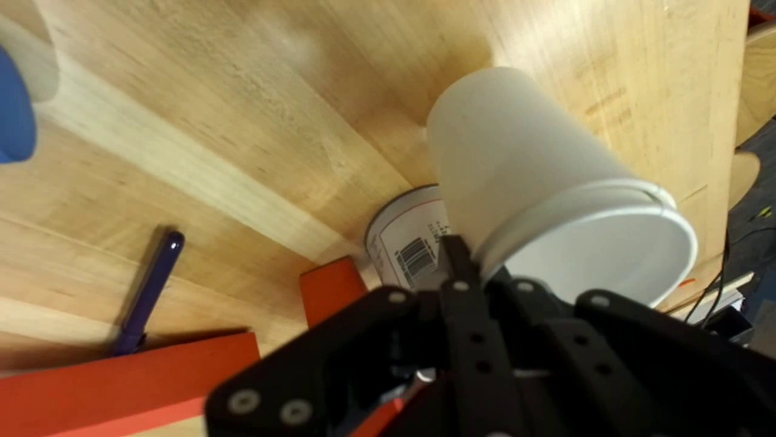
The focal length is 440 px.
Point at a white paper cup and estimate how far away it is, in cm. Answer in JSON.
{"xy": [527, 145], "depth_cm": 16.1}
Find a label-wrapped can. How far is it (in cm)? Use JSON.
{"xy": [403, 237], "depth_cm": 24.6}
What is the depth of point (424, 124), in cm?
22.6
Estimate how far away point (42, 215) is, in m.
0.193
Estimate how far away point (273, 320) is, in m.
0.309
